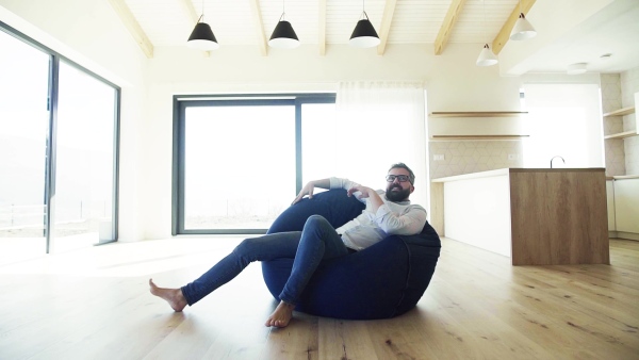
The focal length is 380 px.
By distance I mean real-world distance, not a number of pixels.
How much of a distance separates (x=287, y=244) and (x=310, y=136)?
4326 mm

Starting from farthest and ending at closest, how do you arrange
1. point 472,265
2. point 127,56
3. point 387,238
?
1. point 127,56
2. point 472,265
3. point 387,238

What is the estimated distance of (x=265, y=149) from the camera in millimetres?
6656

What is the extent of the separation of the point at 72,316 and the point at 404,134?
5.03 metres

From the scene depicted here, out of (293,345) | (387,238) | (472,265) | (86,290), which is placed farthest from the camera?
(472,265)

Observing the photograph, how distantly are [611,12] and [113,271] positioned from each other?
18.3 ft

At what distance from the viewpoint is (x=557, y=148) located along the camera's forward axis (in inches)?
240

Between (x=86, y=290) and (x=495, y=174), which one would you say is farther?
(x=495, y=174)

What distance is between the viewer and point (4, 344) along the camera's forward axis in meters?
1.64

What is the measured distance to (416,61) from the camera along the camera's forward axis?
240 inches

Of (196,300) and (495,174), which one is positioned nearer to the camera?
(196,300)

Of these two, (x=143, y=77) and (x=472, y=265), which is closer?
(x=472, y=265)

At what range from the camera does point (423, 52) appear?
611 centimetres

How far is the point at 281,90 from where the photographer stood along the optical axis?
6098 mm

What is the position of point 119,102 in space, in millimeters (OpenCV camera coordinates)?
(-3077, -1190, 5809)

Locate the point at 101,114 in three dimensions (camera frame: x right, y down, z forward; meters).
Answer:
(-3.12, -0.94, 5.40)

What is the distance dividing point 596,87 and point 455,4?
2.87 meters

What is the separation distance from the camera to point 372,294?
190cm

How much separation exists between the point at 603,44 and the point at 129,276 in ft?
19.9

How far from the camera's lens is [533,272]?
10.4 ft

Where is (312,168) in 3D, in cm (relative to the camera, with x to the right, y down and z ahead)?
(-11, -19, 624)

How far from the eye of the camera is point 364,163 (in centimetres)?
596

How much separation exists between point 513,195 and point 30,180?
4.86 m
